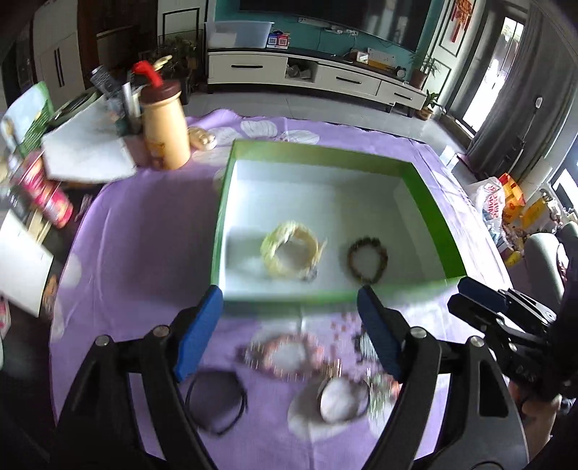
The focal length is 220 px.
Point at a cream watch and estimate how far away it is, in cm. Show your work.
Location: (291, 250)
Endpoints: (261, 242), (319, 260)
Size in pixels = √((319 − 261)² + (260 − 242)²) = 61 px
Physical size ≈ 6.7 cm
Distance from the camera = focal length × physical size ÷ size in pixels = 220 × 6.7 ÷ 61 = 24.2 cm
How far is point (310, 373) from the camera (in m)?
0.188
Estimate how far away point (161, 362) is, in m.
0.055
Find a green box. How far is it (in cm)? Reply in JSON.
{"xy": [226, 188], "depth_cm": 22.6}
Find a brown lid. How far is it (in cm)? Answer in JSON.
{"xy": [161, 92], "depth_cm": 22.0}
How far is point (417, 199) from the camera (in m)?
0.298
